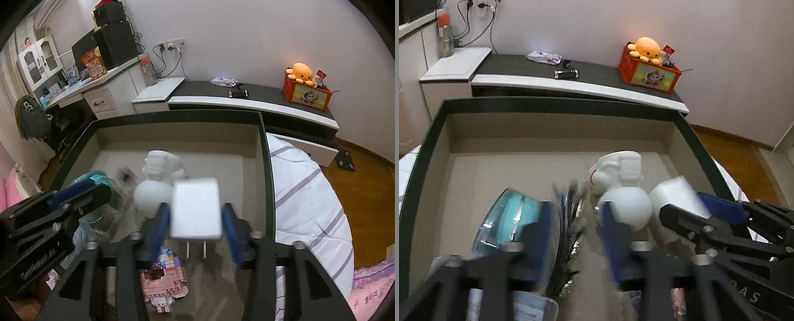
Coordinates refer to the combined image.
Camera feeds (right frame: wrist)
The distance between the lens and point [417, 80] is 66.1 centimetres.
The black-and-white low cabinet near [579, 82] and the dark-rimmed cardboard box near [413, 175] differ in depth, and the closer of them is the dark-rimmed cardboard box.
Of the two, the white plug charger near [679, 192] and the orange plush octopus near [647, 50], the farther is the orange plush octopus.
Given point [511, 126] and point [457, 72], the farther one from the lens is point [457, 72].
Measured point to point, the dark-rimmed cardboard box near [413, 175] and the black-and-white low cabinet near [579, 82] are 94.7 centimetres apart.
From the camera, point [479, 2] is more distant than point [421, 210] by 62.8 centimetres.
